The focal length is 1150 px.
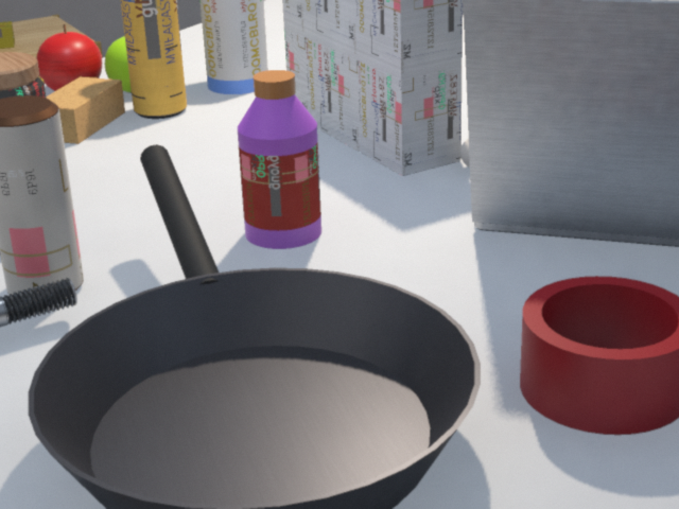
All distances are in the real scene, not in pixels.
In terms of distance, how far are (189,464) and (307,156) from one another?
0.294 meters

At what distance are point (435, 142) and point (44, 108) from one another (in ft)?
1.180

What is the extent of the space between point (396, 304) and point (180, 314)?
0.133 meters

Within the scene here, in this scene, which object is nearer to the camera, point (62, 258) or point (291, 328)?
point (291, 328)

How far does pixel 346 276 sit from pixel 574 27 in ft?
0.716

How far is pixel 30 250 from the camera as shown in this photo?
770 millimetres

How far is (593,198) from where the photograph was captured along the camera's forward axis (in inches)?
32.55

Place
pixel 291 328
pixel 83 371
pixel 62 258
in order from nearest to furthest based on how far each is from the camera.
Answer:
1. pixel 83 371
2. pixel 291 328
3. pixel 62 258

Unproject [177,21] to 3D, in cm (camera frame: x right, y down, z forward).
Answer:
(-15.5, -22.4, 111.1)

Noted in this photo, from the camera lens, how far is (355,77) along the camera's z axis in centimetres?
100.4

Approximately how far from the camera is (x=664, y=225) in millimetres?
826

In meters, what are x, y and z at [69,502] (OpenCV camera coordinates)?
(-0.139, 0.127, 0.594)

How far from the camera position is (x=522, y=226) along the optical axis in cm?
86.1

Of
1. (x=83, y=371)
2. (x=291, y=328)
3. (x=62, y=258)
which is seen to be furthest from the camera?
(x=62, y=258)

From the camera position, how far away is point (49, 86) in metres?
1.200

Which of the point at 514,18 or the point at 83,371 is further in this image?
the point at 514,18

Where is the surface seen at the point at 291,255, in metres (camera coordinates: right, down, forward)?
(-0.035, 0.000, 0.847)

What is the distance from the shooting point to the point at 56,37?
1.190 m

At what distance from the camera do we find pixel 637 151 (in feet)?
2.593

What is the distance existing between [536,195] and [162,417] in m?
0.333

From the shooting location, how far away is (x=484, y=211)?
0.860 meters

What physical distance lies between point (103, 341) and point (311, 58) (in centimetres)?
46.8
